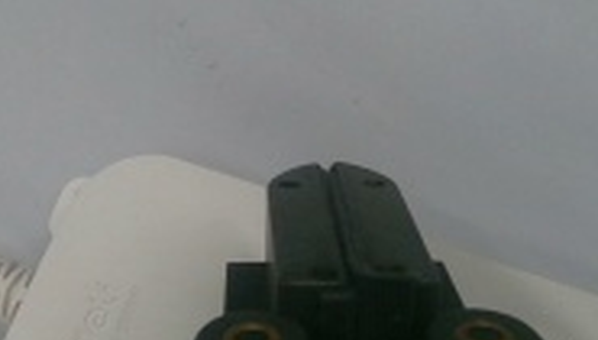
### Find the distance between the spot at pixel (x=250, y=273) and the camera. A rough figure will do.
9 centimeters.

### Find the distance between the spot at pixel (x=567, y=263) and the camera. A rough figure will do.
16 centimeters.

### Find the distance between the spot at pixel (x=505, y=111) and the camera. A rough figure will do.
18 centimeters.

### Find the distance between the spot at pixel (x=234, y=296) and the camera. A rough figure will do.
9 centimeters.

